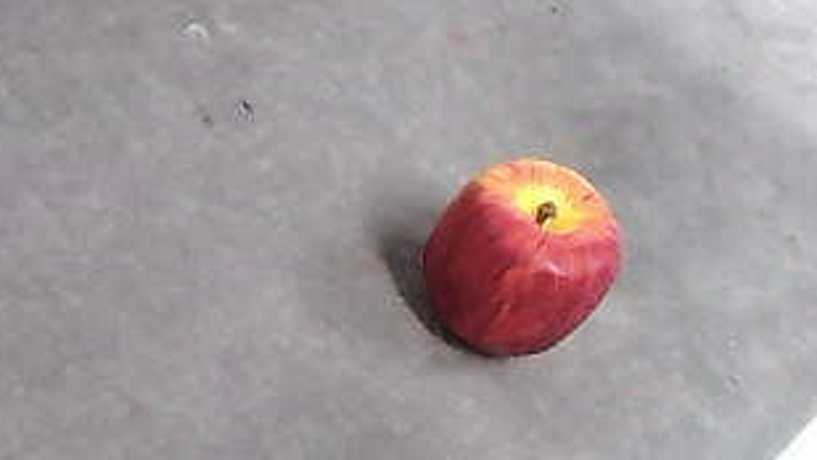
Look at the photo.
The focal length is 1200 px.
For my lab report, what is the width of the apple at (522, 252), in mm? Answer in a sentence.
The apple at (522, 252) is roughly 66 mm across.
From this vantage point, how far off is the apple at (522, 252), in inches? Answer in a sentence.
The z-distance from the camera to the apple at (522, 252) is 17.0 in.
